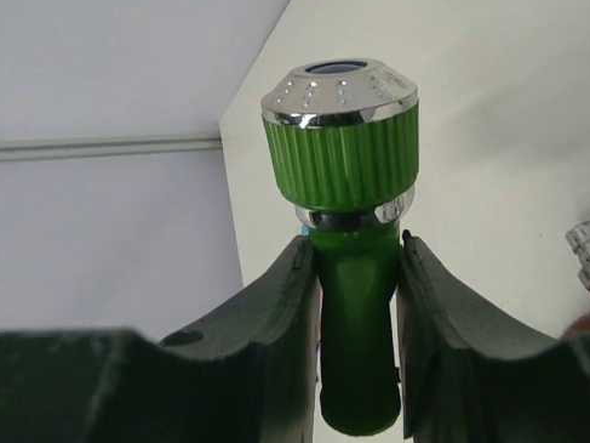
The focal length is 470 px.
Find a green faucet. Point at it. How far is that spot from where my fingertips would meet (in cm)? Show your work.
Where the fingertips would meet: pixel (360, 244), depth ≈ 14.9 cm
Green faucet: pixel (341, 118), depth ≈ 10.2 cm
Forward = object depth − fingertip depth = 10.2 − 14.9 = -4.7 cm
Right of the fingertips ≈ -0.4 cm
Down from the fingertips ≈ -3.2 cm
Distance = √(forward² + right² + down²) = √((-4.7)² + (-0.4)² + (-3.2)²) = 5.7 cm
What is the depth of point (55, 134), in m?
0.759
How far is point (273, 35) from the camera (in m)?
0.589
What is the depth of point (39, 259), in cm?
77.9
